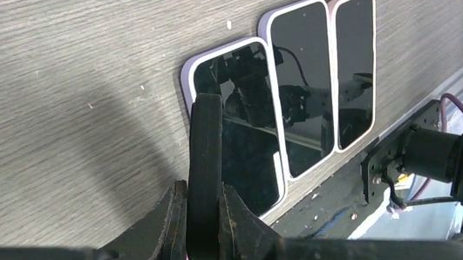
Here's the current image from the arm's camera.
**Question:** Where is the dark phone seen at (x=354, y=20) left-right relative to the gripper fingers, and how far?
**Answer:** right by 5.5 inches

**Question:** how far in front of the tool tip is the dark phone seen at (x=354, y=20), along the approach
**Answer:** about 8.1 inches

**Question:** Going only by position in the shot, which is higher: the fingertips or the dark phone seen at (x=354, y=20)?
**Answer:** the dark phone seen at (x=354, y=20)

